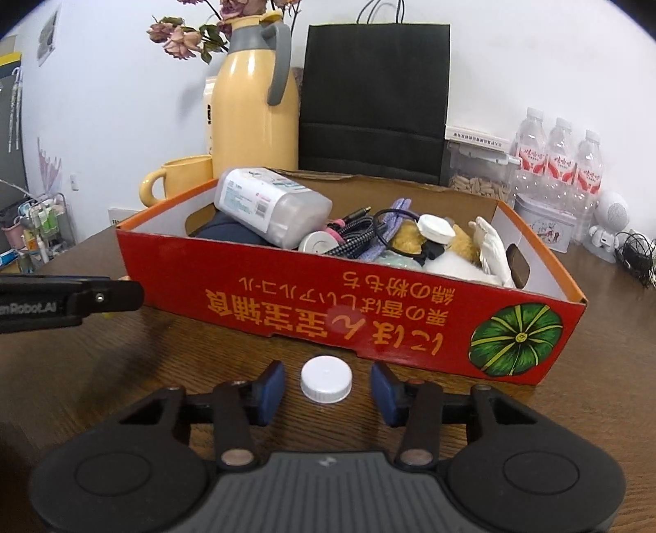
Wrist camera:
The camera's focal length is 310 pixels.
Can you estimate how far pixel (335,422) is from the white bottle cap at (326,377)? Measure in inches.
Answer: 1.0
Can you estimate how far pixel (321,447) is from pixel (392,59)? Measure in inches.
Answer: 20.4
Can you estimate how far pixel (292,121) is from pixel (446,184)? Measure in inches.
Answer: 10.4
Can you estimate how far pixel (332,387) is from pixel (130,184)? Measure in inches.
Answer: 44.5
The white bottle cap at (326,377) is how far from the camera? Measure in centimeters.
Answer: 16.6
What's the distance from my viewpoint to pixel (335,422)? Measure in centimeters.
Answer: 15.3
